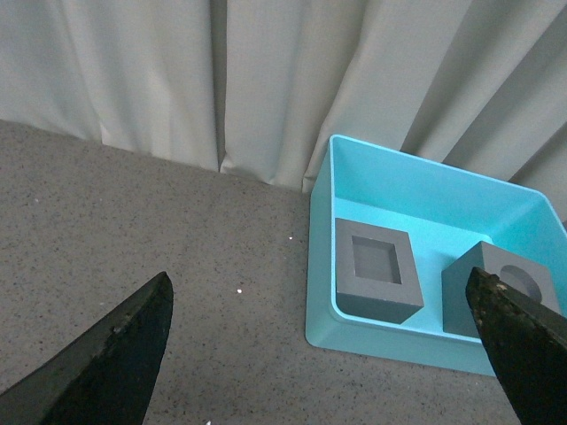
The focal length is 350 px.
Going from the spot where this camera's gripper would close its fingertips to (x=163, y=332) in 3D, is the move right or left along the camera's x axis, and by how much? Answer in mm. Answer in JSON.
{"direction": "left", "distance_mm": 41}

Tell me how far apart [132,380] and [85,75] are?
0.428 metres

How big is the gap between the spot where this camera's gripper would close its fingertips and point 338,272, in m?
0.240

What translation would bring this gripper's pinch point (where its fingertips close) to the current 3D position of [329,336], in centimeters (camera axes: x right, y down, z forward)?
(3.3, 9.2, 23.0)

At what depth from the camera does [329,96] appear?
1.351 ft

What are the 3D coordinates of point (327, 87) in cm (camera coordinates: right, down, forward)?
(5.1, -15.0, 40.4)

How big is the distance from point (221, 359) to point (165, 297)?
0.274 m

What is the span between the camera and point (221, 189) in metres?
0.479

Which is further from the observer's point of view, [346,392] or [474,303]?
[346,392]

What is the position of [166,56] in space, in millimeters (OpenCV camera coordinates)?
(-125, -175, 379)

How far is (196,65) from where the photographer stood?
14.72 inches

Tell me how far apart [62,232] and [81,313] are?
0.332 feet

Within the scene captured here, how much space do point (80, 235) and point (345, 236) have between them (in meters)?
0.286

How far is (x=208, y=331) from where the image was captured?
0.353 m

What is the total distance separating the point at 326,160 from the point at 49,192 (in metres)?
0.328

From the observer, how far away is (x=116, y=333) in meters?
0.073

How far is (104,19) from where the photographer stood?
0.358m

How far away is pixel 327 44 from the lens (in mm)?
368

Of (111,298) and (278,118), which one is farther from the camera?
(278,118)

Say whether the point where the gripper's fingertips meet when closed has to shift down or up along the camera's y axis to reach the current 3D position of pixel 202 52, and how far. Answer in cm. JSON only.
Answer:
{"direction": "up", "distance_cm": 19.0}

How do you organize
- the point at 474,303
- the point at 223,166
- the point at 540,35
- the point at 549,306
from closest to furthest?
1. the point at 474,303
2. the point at 540,35
3. the point at 549,306
4. the point at 223,166

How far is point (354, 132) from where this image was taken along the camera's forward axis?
0.434 metres

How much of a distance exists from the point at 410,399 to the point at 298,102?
0.348 m

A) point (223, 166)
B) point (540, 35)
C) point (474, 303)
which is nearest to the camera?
point (474, 303)

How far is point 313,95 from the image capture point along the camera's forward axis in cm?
41.3

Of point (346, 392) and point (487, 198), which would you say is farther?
point (487, 198)

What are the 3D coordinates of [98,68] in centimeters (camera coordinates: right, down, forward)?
(-20.9, -17.0, 39.7)
